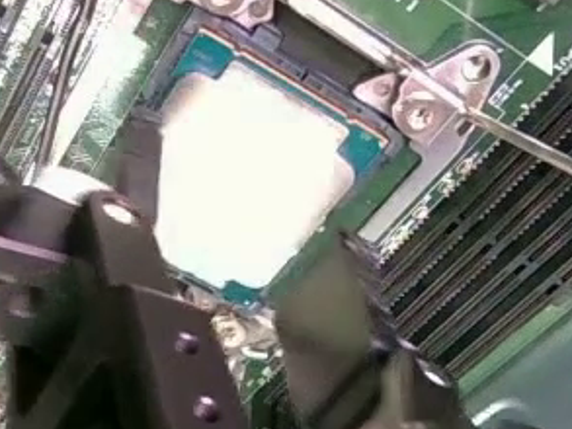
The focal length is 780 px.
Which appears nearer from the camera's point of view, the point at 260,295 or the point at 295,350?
the point at 295,350

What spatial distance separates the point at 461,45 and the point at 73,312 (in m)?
0.097

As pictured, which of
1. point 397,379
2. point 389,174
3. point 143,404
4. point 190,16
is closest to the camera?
point 143,404

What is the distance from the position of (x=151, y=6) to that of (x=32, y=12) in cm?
2.3

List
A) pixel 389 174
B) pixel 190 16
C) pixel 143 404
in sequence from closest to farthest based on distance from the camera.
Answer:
pixel 143 404 < pixel 190 16 < pixel 389 174

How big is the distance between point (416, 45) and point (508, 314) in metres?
0.073

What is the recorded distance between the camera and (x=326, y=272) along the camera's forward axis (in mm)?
154

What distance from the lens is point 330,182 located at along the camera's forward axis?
165 mm

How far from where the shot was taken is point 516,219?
178mm

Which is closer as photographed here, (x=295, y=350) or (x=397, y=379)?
(x=397, y=379)

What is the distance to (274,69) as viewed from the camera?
6.11 inches

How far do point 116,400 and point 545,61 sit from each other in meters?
0.118

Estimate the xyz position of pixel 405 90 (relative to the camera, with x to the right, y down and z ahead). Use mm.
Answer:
(23, -24, 158)

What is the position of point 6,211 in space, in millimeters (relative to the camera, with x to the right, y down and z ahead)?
(-37, -1, 100)

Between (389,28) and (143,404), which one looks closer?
(143,404)

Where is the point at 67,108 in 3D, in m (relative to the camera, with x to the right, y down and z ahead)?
(-0.046, -0.022, 0.160)

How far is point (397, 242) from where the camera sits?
18.3 centimetres

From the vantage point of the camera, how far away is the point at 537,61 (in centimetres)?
16.2

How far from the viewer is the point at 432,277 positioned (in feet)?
0.618

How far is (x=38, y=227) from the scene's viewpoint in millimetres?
103

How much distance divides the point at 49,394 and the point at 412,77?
97 millimetres

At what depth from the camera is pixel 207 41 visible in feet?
0.494

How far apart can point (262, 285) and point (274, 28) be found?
0.193 ft
